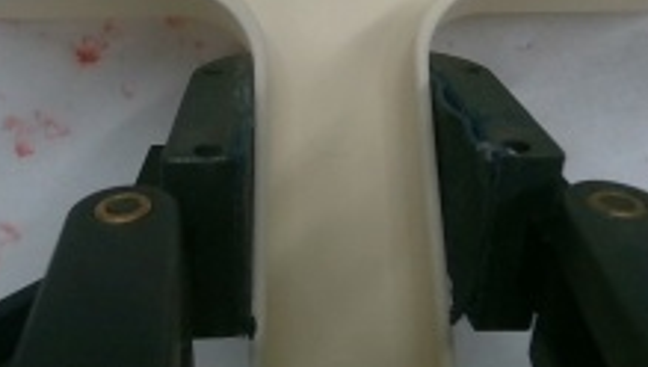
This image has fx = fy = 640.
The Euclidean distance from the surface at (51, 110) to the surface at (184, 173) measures 2.5 inches.
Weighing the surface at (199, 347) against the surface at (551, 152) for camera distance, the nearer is the surface at (551, 152).
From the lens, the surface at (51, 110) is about 4.7 inches away.
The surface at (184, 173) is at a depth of 2.7 inches.
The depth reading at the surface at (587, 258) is 2.4 inches.
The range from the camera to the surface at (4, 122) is 4.7 inches.
